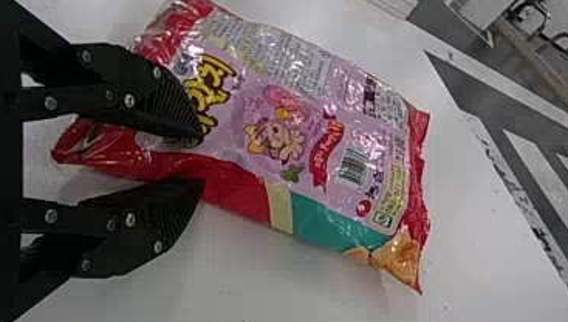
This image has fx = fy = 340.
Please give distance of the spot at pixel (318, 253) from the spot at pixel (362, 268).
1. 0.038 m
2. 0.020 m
1
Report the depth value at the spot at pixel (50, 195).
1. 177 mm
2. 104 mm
1
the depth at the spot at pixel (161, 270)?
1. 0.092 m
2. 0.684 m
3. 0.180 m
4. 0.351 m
3
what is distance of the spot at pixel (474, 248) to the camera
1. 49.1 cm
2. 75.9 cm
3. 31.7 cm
3
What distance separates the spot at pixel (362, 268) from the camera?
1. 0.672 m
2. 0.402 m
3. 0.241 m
3
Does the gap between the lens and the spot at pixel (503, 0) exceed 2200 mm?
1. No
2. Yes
2
